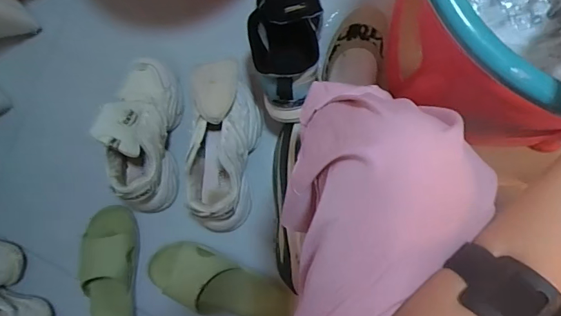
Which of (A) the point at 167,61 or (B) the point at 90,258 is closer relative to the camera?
(B) the point at 90,258

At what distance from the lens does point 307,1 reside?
1.990 feet

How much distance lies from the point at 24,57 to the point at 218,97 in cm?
58.6

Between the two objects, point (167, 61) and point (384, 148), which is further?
point (167, 61)

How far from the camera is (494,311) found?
0.20 m

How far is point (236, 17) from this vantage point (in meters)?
0.85

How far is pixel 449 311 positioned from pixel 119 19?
80.7 cm

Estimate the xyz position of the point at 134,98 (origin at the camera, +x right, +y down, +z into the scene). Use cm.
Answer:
(-23.0, -9.3, 64.3)

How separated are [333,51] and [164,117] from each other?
293 millimetres

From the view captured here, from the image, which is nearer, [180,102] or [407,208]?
[407,208]

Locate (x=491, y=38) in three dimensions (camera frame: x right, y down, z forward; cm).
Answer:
(15.8, -8.9, 30.5)

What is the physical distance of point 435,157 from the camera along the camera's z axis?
23.4cm

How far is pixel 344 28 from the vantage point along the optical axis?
652mm

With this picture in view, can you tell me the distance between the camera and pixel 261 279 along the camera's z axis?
0.71 meters

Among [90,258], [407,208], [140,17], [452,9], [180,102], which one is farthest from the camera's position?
[140,17]

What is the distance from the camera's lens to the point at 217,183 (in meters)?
0.67

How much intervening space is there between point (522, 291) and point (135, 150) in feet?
1.86

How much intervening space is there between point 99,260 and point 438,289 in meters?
0.57

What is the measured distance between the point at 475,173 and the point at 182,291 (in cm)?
53.1

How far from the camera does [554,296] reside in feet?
0.64

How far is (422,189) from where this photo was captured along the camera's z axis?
229mm

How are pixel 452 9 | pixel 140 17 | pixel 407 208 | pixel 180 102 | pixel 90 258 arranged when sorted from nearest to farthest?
pixel 407 208 < pixel 452 9 < pixel 90 258 < pixel 180 102 < pixel 140 17

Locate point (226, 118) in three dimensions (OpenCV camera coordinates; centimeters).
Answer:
(-8.3, -6.0, 62.9)
